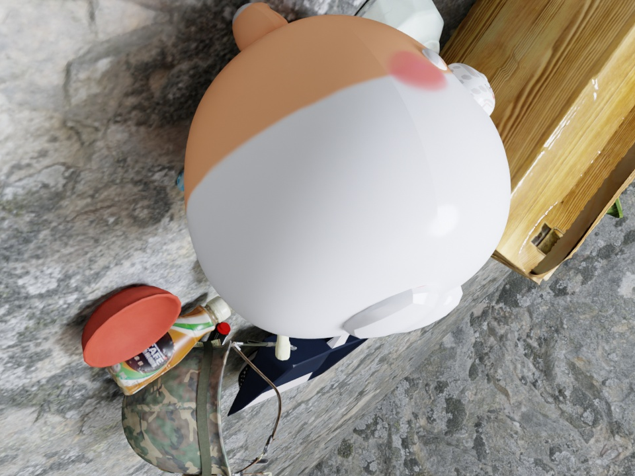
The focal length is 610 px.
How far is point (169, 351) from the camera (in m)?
0.75
